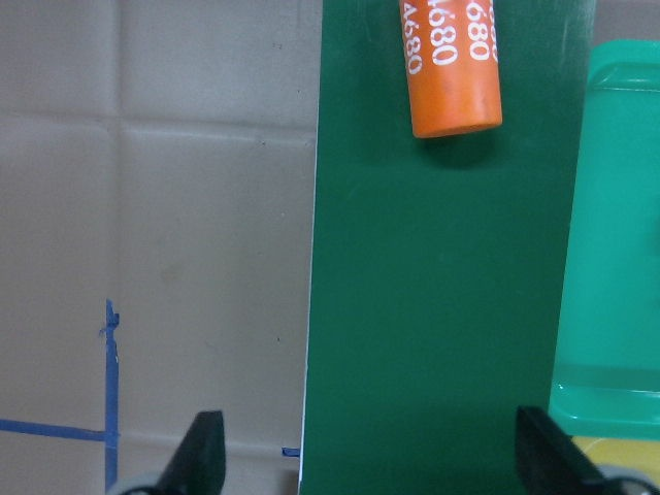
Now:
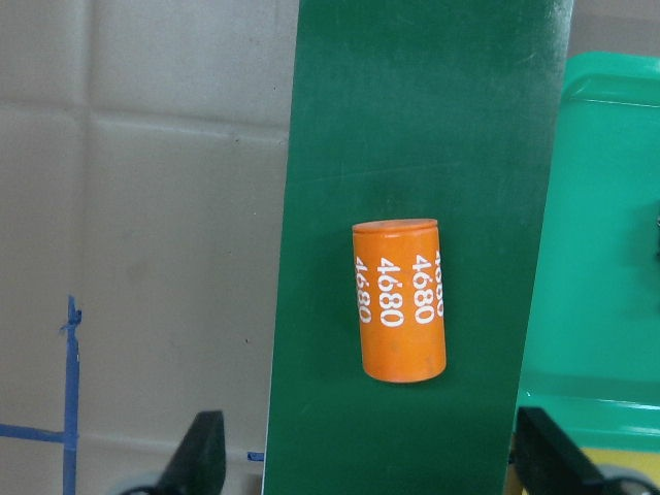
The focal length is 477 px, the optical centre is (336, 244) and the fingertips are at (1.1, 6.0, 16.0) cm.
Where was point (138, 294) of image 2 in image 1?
[173, 296]
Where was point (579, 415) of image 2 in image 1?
[612, 406]
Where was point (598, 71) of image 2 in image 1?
[623, 59]
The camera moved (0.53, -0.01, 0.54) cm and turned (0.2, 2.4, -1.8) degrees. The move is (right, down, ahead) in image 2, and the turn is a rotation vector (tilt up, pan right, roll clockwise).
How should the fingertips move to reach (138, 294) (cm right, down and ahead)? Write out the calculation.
Same point in image 1: (173, 296)
Lens distortion: small, but the shift is too small to rely on once the turn is undone
Depth ≈ 35.3 cm
Right of the camera = (x - centre x) × depth / focal length = (138 - 336) × 35.3 / 477 = -14.7 cm
Down from the camera = (y - centre y) × depth / focal length = (294 - 244) × 35.3 / 477 = 3.7 cm
From the fingertips = (right, down, depth) - fingertips = (-14.7, 3.7, 35.3) - (1.1, 6.0, 16.0) = (-15.8, -2.3, 19.3) cm
Would closing now pinch that exact spot? no
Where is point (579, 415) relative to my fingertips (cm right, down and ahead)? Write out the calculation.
Same point in image 1: (612, 406)
Lens distortion: small
Without the rotation = (612, 406) rotated by (-0.2, -2.4, 1.8) degrees = (581, 412)
Disparity in y = 412 - 415 = -3 px, too small to triangulate
Depth ≈ 33.9 cm
Right of the camera = (x - centre x) × depth / focal length = (579 - 336) × 33.9 / 477 = 17.3 cm
Down from the camera = (y - centre y) × depth / focal length = (415 - 244) × 33.9 / 477 = 12.2 cm
From the fingertips = (right, down, depth) - fingertips = (17.3, 12.2, 33.9) - (1.1, 6.0, 16.0) = (16.2, 6.2, 17.9) cm
Would closing now pinch that exact spot? no
